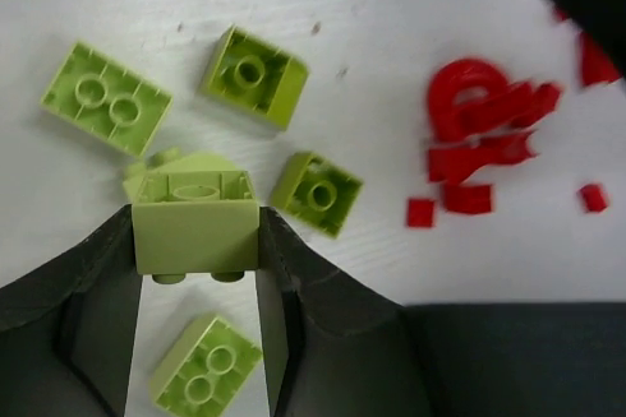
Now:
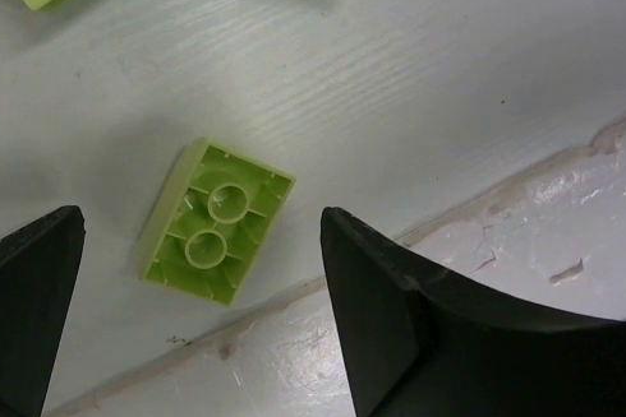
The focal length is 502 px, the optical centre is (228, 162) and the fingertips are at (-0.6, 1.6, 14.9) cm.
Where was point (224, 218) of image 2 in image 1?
[215, 370]
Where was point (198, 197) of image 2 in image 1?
[199, 352]
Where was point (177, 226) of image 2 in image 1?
[184, 369]
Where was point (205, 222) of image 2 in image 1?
[201, 370]
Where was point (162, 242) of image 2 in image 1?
[172, 379]
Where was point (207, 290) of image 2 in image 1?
out of view
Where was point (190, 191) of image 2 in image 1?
[197, 347]
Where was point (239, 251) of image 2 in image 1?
[220, 397]
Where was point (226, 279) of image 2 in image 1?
[208, 416]
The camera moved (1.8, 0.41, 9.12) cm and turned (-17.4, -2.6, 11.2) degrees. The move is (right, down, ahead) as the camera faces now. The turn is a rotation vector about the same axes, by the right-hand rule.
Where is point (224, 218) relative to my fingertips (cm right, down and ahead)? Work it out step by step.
Same point in image 1: (215, 370)
Lens distortion: small
Without the rotation = (215, 370) rotated by (17.4, 2.6, -11.2) degrees = (261, 204)
Parallax in x = 261 - 224 = 37 px
Pixels from centre = 261 - 228 = 33 px
Depth = (focal length * move right - pixels from centre * move ahead) / parallax = (502 * 1.8 - 33 * 9.12) / 37 = (903.6 - 300.96) / 37 = 602.64 / 37 = 16.3 cm
Right of the camera = (x - centre x) * depth / focal length = (224 - 228) * 16.3 / 502 = -0.1 cm
Down from the camera = (y - centre y) * depth / focal length = (218 - 162) * 16.3 / 502 = 1.8 cm
From the fingertips = (right, down, depth) - fingertips = (-0.1, 1.8, 16.3) - (-0.6, 1.6, 14.9) = (0.5, 0.2, 1.4) cm
If I closed now, would that point be between the fingertips? maybe
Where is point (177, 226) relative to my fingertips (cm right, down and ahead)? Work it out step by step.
Same point in image 1: (184, 369)
Lens distortion: small
Without the rotation = (184, 369) rotated by (17.4, 2.6, -11.2) degrees = (233, 209)
Parallax in x = 233 - 177 = 56 px
Pixels from centre = 233 - 228 = 5 px
Depth = (focal length * move right - pixels from centre * move ahead) / parallax = (502 * 1.8 - 5 * 9.12) / 56 = (903.6 - 45.6) / 56 = 858 / 56 = 15.3 cm
Right of the camera = (x - centre x) * depth / focal length = (177 - 228) * 15.3 / 502 = -1.6 cm
Down from the camera = (y - centre y) * depth / focal length = (226 - 162) * 15.3 / 502 = 2.0 cm
From the fingertips = (right, down, depth) - fingertips = (-1.6, 2.0, 15.3) - (-0.6, 1.6, 14.9) = (-1.0, 0.4, 0.4) cm
If I closed now, would that point be between the fingertips? yes
